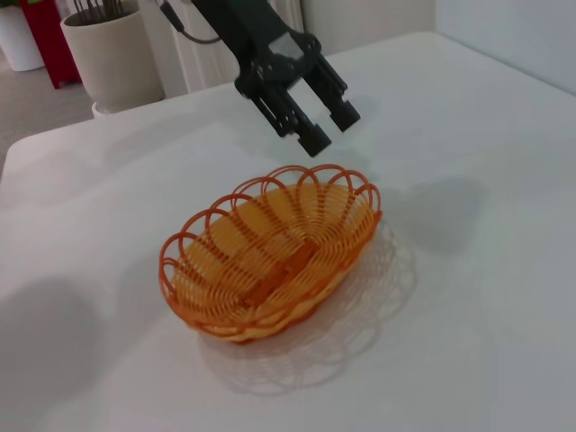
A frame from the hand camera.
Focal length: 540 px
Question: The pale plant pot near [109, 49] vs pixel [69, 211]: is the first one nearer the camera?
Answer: Nope.

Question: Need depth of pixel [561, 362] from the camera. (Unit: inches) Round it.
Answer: 12 inches.

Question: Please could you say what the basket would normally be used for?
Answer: Holding bread, fruit or small items

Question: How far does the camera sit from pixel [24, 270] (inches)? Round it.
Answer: 18 inches.

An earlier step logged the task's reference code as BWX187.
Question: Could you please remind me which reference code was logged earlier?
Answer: BWX187

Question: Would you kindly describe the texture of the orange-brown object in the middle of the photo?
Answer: Woven, like wicker

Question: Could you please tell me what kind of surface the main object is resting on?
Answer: A smooth white tabletop

